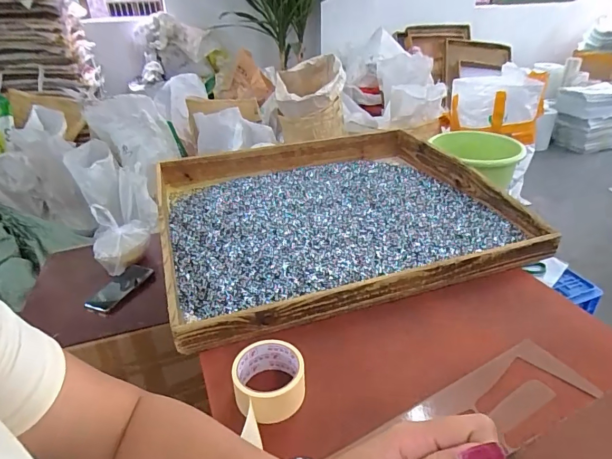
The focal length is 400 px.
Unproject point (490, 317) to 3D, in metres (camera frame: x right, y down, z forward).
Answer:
(0.298, 0.142, 0.649)

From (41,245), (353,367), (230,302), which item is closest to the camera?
(353,367)

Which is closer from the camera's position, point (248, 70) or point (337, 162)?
point (337, 162)

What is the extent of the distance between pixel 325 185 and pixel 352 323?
47.5cm

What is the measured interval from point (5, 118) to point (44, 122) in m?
0.171

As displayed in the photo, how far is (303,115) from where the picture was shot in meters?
1.863

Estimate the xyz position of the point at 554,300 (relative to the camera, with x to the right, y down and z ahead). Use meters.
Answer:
(0.399, 0.114, 0.645)

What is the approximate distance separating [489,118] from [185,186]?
60.80 inches

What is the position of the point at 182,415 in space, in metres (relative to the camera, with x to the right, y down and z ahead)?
(-0.107, 0.162, 0.351)

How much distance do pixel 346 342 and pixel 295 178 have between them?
0.583 metres

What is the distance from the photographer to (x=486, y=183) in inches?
35.80

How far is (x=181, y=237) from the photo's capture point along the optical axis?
2.706ft

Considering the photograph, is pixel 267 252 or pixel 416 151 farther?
pixel 416 151

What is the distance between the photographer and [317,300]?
0.631 metres

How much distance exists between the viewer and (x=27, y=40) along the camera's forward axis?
2.176 metres

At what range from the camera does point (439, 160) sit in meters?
1.072

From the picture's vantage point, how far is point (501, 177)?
1311mm

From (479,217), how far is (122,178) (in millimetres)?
1564

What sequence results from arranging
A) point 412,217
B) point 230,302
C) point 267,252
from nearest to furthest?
point 230,302 → point 267,252 → point 412,217

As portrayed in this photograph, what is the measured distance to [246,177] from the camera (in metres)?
1.089

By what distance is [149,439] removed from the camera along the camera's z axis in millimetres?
332

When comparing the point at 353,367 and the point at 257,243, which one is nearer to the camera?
the point at 353,367

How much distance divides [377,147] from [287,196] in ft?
1.213
